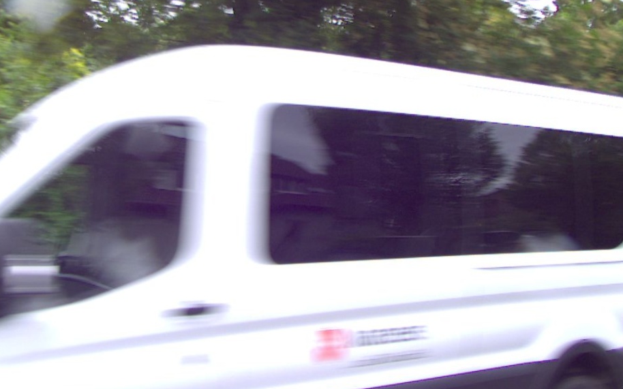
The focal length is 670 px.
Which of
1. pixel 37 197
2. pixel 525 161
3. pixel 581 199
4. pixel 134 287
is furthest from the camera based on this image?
pixel 581 199

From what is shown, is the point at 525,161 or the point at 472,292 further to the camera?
the point at 525,161

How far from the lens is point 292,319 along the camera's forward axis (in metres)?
3.15

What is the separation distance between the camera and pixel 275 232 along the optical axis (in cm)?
311

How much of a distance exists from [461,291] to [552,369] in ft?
3.52

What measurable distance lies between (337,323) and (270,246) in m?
0.53

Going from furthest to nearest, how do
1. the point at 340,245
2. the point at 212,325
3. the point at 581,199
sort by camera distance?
the point at 581,199 → the point at 340,245 → the point at 212,325

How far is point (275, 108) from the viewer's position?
3.19m

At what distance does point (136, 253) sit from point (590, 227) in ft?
9.89

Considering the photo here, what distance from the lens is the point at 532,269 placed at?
4.14 metres

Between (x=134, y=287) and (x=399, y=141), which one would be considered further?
(x=399, y=141)

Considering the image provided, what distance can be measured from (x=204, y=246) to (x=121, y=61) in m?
1.04

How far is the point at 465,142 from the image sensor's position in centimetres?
386

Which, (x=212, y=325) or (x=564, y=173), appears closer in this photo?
(x=212, y=325)

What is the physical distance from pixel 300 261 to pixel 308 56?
3.23ft

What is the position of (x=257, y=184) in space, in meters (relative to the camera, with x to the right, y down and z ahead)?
(-0.26, -0.04, 3.11)

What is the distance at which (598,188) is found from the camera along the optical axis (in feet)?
15.6

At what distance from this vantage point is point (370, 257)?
135 inches

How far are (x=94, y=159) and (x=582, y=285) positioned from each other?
3.18 metres

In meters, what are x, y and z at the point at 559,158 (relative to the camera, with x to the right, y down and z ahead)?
(1.57, -0.22, 4.55)

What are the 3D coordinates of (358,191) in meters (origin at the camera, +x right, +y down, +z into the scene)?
(0.23, -0.02, 3.45)

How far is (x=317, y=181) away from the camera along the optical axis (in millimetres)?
3360

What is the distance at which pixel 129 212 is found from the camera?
2873 millimetres
